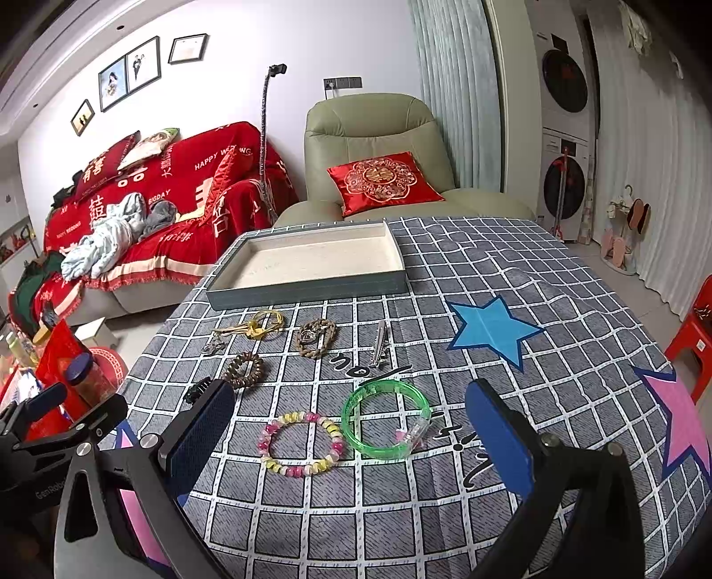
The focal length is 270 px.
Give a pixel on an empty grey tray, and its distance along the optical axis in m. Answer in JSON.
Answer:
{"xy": [307, 292], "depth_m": 0.366}

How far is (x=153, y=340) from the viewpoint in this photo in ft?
1.087

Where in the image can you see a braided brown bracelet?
(317, 336)

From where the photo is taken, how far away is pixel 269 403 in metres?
0.244

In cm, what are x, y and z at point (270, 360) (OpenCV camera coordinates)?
(-8.6, 6.2, 29.1)

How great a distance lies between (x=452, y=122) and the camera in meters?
1.203

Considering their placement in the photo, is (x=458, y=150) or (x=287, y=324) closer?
(x=287, y=324)

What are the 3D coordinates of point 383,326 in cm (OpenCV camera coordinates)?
(4.1, 2.6, 31.6)

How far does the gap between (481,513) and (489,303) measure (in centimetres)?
26.4

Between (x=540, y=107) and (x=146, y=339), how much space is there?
97.48 inches

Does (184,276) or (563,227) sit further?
(563,227)

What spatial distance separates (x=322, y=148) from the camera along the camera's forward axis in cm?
123.8

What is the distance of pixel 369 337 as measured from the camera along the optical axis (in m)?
0.307

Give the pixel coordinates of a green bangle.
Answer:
(386,419)

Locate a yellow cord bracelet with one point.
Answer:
(265, 324)

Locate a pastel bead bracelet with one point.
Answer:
(301, 443)

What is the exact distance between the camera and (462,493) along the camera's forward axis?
151mm

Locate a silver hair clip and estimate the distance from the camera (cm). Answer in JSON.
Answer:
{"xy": [380, 345], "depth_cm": 29.0}

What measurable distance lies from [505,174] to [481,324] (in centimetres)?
122.2

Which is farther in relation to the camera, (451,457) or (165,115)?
(165,115)

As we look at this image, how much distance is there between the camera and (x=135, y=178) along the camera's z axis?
1.308 meters

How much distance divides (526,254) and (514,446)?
1.589 ft

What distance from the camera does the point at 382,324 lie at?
0.320 m
